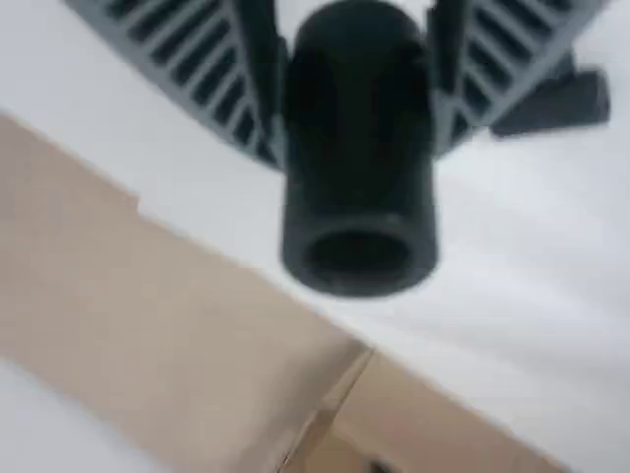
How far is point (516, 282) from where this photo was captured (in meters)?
0.358

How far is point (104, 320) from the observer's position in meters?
0.288

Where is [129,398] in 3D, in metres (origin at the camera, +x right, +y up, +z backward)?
(-0.106, -0.100, -0.266)

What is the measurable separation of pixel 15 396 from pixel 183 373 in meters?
0.093

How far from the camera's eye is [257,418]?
0.898 feet

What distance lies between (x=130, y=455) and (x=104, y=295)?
102 mm

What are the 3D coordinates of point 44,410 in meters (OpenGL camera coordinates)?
(-0.150, -0.103, -0.254)

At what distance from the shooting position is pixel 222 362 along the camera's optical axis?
0.946 ft

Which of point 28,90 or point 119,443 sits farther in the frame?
point 28,90

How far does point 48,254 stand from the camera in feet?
1.005

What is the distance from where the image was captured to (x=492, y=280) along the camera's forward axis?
14.03 inches

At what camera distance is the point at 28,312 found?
282mm

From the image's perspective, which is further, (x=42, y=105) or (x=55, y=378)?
(x=42, y=105)

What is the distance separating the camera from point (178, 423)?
0.264m

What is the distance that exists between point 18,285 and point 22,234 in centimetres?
4.0

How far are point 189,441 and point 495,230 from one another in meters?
0.265

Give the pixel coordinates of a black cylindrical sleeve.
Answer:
(358, 207)
